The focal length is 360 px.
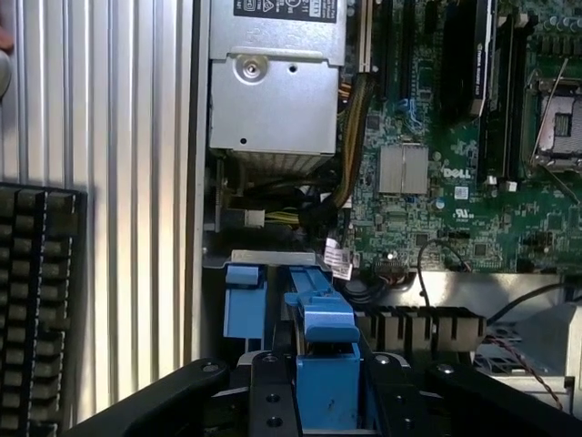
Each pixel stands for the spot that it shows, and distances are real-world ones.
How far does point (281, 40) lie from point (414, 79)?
19.8 centimetres

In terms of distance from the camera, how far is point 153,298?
0.350 metres

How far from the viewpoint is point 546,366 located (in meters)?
0.277

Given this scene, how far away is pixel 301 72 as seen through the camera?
0.579 ft

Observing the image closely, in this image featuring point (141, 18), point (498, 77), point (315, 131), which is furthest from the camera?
point (141, 18)

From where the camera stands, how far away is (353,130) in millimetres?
246

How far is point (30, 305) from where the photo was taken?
305mm

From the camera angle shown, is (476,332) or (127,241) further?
(127,241)

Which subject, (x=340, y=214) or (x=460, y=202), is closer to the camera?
(x=340, y=214)

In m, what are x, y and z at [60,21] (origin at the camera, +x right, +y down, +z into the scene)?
(-0.214, -0.187, 0.329)

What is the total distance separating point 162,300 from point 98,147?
160 millimetres

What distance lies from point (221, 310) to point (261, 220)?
2.63 inches

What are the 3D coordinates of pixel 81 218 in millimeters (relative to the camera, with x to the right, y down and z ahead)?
(-192, -3, 326)

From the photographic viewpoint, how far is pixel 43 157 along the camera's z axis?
33.4cm

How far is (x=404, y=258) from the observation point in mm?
336

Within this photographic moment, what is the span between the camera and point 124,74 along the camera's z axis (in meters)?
0.336

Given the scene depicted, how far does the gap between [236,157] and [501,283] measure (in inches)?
11.89
